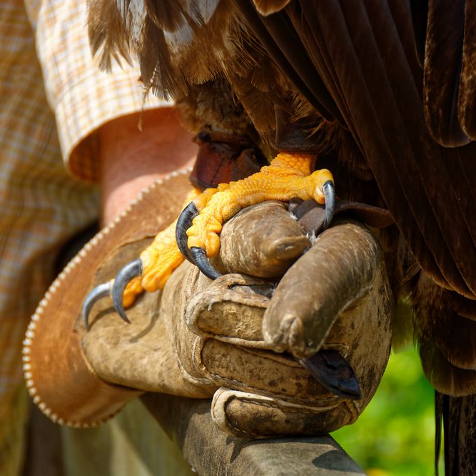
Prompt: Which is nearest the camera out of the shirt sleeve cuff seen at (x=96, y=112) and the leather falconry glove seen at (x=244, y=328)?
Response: The leather falconry glove, by the look of it.

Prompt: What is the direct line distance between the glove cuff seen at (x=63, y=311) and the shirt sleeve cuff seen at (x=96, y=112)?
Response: Straight line: 14.6 centimeters.

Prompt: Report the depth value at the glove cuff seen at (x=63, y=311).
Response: Depth: 81.3 centimeters.

